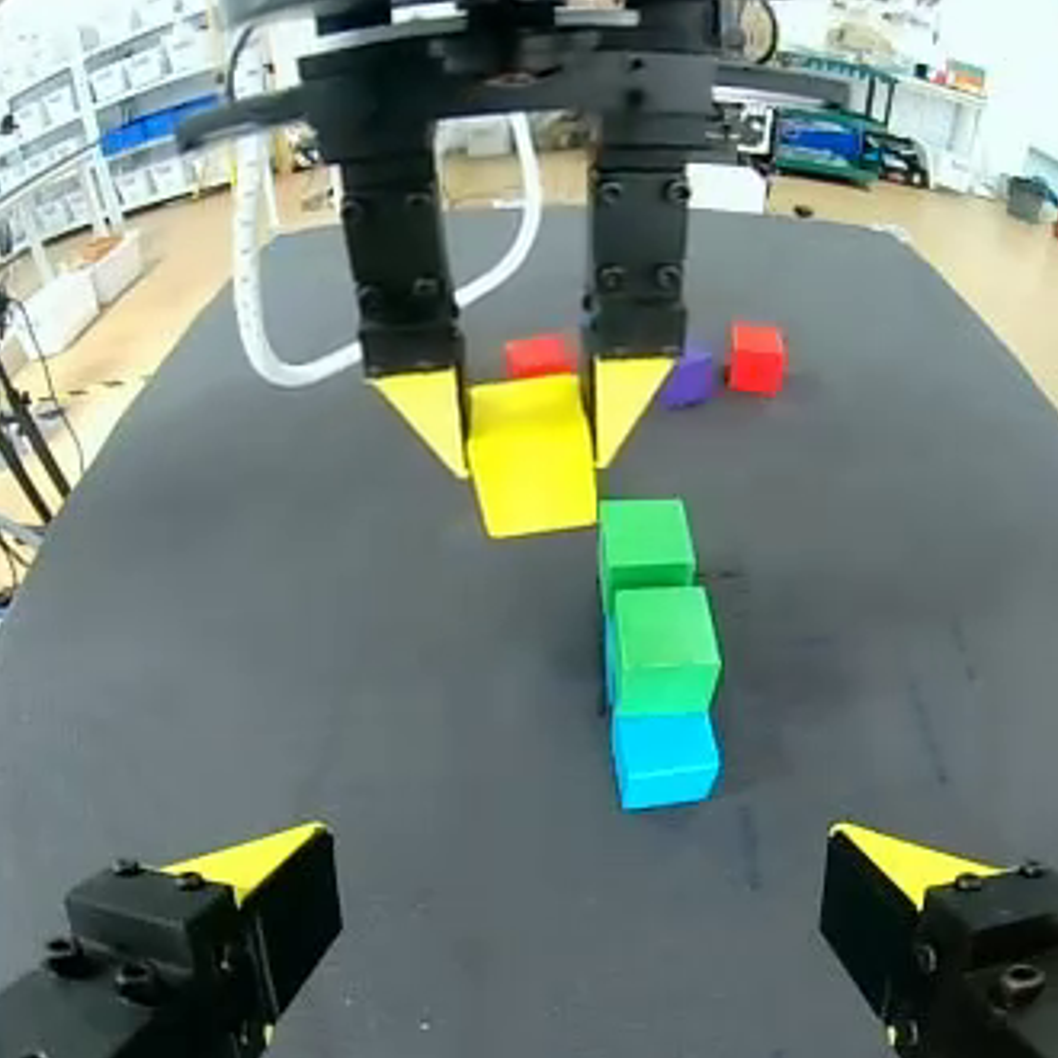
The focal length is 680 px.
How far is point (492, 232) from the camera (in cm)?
54.8
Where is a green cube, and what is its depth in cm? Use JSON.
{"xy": [665, 671], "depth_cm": 20.1}
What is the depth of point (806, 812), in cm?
22.8
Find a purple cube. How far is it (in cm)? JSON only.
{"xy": [694, 379], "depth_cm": 36.7}
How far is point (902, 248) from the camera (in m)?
0.572
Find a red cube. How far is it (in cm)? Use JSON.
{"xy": [758, 347], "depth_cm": 37.2}
